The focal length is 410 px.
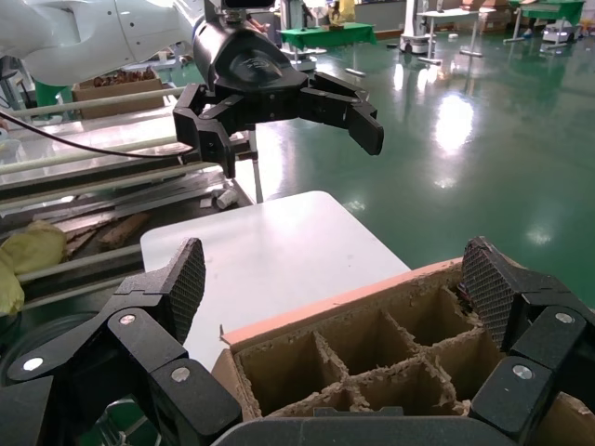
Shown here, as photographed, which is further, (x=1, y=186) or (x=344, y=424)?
(x=1, y=186)

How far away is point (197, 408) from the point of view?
7.4 centimetres

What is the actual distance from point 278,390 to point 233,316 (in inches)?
15.05

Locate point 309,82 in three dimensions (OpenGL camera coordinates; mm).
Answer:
(10, 115, -331)

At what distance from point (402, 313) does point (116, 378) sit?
1.568 ft

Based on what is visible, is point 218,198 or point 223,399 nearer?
point 223,399

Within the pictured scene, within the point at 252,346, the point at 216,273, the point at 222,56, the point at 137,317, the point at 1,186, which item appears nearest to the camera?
the point at 137,317

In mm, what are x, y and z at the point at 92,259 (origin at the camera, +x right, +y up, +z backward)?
(-805, -145, -1603)

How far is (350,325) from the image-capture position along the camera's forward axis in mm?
503

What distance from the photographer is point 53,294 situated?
5.237 ft

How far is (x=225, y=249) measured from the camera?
3.529 ft

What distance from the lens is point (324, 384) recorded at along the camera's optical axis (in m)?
0.462

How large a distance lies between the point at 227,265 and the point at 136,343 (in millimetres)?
940

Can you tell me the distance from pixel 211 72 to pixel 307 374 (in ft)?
1.205

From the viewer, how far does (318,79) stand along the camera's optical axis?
1.093 ft

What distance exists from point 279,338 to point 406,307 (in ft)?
0.581

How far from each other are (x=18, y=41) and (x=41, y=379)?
55.9 cm

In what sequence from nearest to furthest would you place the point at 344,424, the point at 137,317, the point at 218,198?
1. the point at 344,424
2. the point at 137,317
3. the point at 218,198

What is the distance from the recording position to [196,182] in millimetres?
2115

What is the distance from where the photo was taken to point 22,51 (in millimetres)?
507

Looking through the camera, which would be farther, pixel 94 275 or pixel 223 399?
pixel 94 275

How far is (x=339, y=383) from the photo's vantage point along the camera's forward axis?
423 millimetres

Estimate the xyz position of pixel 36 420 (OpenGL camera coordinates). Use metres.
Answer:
(-0.046, -0.035, -0.071)
